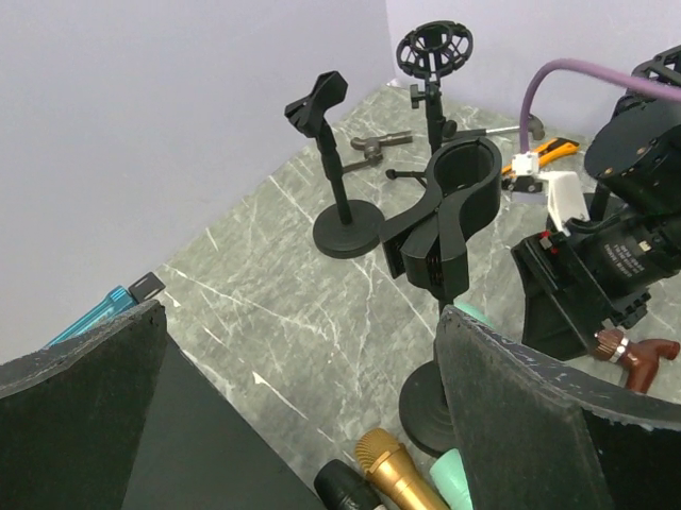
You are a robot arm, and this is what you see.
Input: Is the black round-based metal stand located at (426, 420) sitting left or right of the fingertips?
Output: Right.
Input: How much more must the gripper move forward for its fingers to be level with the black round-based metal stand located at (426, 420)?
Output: 0.09 m.
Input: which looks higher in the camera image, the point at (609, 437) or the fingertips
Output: The fingertips.
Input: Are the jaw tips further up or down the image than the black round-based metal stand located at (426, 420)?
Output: Up.
